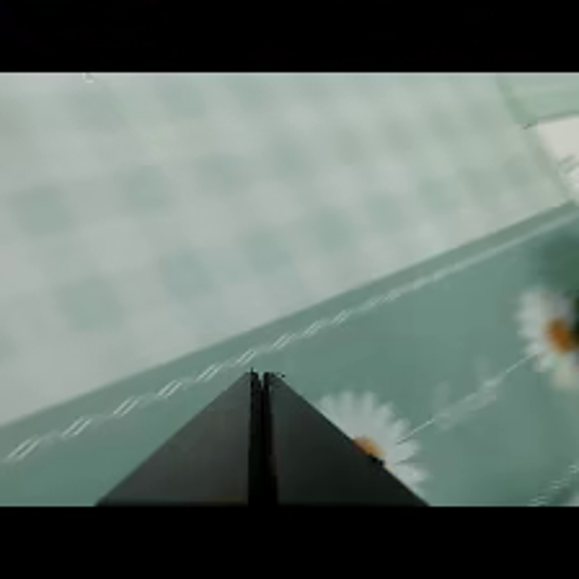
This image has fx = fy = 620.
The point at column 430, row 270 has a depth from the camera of 65.2 cm.
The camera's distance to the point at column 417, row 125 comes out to 71.5 cm.
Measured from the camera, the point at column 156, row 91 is 56.2 cm away.
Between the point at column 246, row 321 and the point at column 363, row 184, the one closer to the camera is the point at column 246, row 321.
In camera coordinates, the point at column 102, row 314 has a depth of 45.0 cm.
